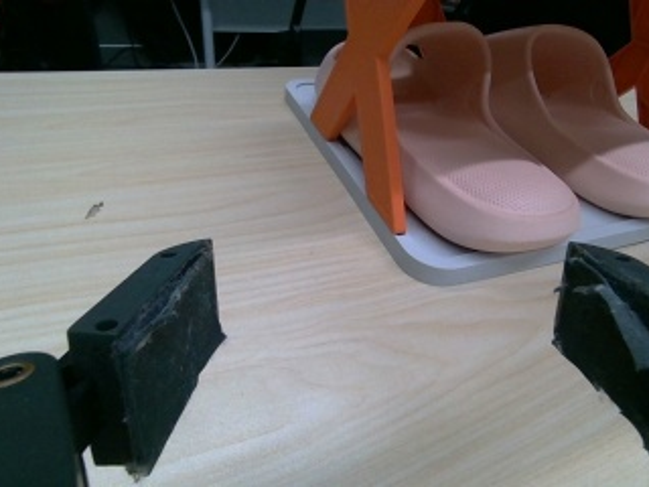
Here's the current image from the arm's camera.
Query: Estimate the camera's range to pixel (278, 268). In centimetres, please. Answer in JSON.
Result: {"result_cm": 22.2}
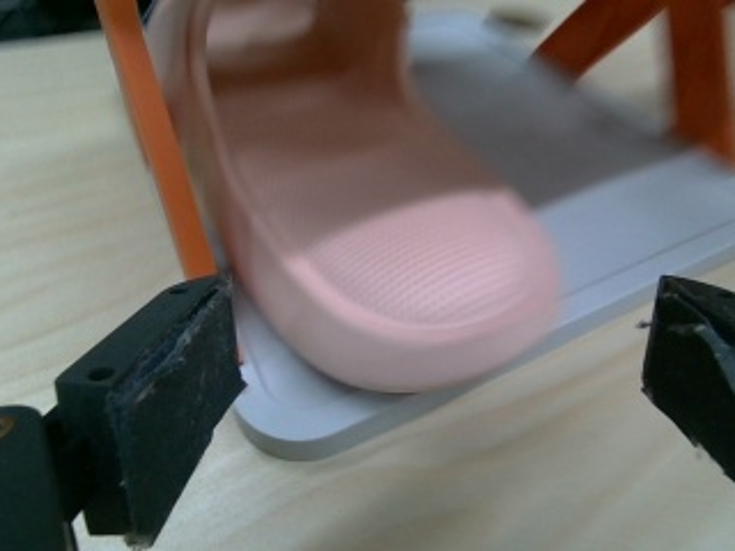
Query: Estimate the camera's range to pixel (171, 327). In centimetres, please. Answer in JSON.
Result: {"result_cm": 7.9}
